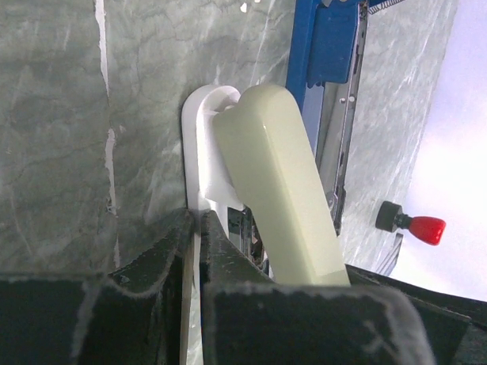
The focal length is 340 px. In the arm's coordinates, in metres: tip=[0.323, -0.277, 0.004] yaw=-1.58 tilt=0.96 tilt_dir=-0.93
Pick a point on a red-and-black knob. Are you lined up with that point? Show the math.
Red-and-black knob: pixel (425, 226)
Spot straight below the gripper: (197, 217)
Offset right in the image ≈ 0.369 m
Offset up in the image ≈ -0.143 m
Image right, in the arm's axes = (cos(yaw), sin(yaw)) = (cos(-1.58), sin(-1.58)) = (-0.009, -1.000)
Image up, in the arm's axes = (-sin(yaw), cos(yaw)) = (1.000, -0.009)
Move = offset right · image right + offset up · image up = 0.369 · (-0.009, -1.000) + (-0.143) · (1.000, -0.009) = (-0.146, -0.368) m
New position = tip + move = (0.323, -0.277) + (-0.146, -0.368) = (0.177, -0.645) m
Distance to move = √((-0.146)² + (-0.368)²) = 0.396 m
Lined up (within 0.02 m)? 0.396 ≥ 0.02, so no
